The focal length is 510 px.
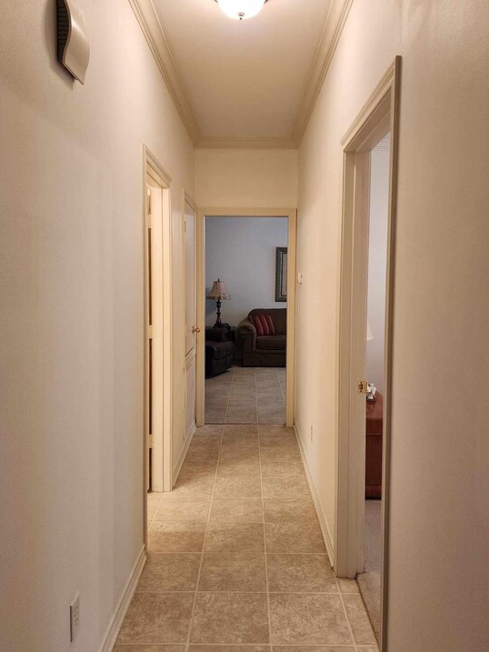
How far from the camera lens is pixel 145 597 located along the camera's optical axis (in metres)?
2.35

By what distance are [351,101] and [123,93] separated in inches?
37.7

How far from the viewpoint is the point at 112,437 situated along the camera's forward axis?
2.01 metres

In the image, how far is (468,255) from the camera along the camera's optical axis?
3.16 ft

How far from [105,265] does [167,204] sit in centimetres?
150

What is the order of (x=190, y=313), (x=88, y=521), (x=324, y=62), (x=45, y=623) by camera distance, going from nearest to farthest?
(x=45, y=623) < (x=88, y=521) < (x=324, y=62) < (x=190, y=313)

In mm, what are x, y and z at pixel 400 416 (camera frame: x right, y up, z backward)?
(438, -252, -1424)

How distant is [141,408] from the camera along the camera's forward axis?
8.21ft

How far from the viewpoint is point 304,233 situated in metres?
4.09

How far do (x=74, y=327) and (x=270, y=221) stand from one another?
7526mm

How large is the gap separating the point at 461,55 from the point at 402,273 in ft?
1.87

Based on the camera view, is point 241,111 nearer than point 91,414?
No

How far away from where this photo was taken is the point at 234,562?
2.63 meters

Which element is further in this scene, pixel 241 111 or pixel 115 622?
pixel 241 111

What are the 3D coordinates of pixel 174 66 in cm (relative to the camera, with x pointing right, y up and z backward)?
(-42, 155, -300)

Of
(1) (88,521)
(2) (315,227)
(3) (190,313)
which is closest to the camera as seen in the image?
(1) (88,521)

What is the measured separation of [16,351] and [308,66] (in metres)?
2.57

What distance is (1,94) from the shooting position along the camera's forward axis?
1073mm

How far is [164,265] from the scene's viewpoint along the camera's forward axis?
328cm

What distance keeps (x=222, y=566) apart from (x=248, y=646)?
567mm

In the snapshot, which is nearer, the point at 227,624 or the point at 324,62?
the point at 227,624

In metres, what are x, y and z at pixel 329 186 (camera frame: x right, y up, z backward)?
(0.46, 0.76, -2.72)

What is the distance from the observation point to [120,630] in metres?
2.13
